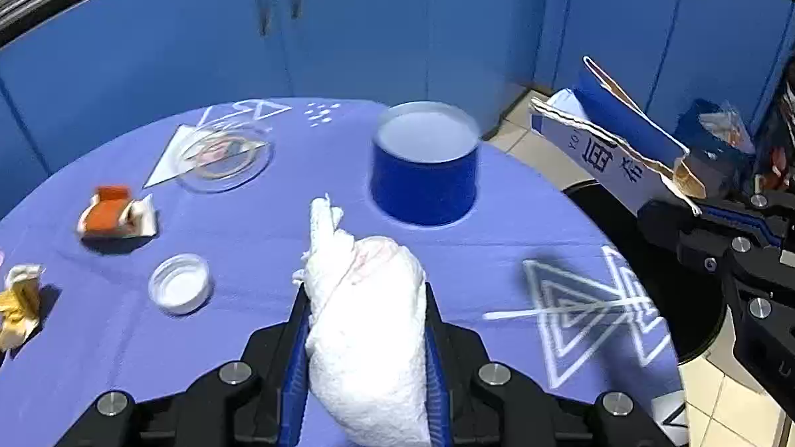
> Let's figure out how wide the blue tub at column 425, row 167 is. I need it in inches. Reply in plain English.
The span of the blue tub at column 425, row 167 from edge to edge is 2.7 inches.
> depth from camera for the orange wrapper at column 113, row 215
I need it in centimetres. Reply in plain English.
In this image, the depth of the orange wrapper at column 113, row 215 is roughly 25.3 centimetres.
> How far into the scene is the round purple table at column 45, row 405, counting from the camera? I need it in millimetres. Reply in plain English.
The round purple table at column 45, row 405 lies at roughly 177 millimetres from the camera.
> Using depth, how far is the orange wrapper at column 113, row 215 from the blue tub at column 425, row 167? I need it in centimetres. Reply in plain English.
distance from the orange wrapper at column 113, row 215 to the blue tub at column 425, row 167 is roughly 21.7 centimetres
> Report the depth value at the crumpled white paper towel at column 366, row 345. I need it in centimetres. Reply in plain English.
From the viewpoint of this photo, the crumpled white paper towel at column 366, row 345 is 8.9 centimetres away.
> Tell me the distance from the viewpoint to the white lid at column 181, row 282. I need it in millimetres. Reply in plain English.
The distance from the camera to the white lid at column 181, row 282 is 238 millimetres.
